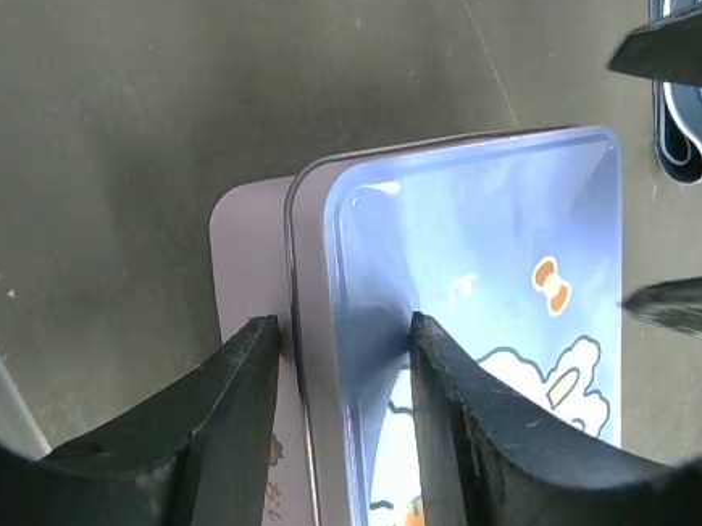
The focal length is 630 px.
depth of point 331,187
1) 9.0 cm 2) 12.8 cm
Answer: 2)
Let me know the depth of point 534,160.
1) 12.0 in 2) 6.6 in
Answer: 2)
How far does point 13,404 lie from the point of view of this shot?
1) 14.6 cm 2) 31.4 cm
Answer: 1)
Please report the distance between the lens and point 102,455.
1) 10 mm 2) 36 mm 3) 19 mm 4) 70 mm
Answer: 4)
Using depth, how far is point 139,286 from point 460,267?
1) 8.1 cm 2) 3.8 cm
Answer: 1)
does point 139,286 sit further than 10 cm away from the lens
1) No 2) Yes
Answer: 2)
